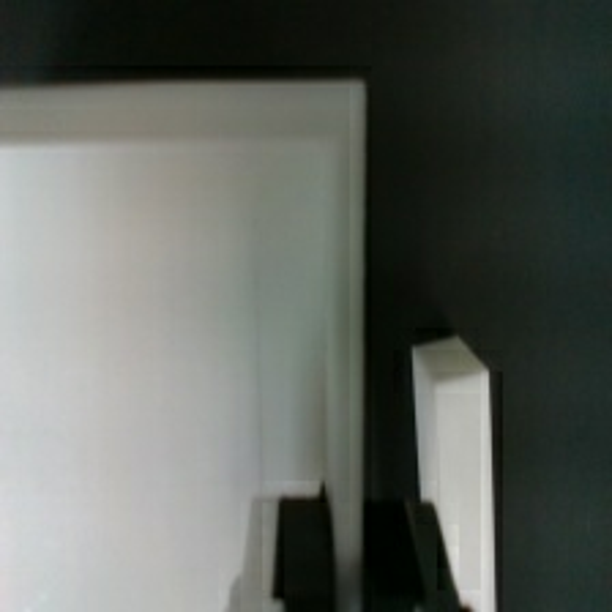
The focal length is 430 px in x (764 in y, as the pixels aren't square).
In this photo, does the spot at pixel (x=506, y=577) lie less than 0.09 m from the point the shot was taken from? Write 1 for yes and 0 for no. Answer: 0
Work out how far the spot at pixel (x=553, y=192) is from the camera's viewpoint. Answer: ~0.188 m.
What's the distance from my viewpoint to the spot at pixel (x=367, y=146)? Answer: ~0.177 m.
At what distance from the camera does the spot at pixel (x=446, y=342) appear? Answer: ~0.190 m.
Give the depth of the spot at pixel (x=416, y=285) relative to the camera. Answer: ~0.189 m.
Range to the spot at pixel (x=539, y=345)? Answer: ~0.196 m.
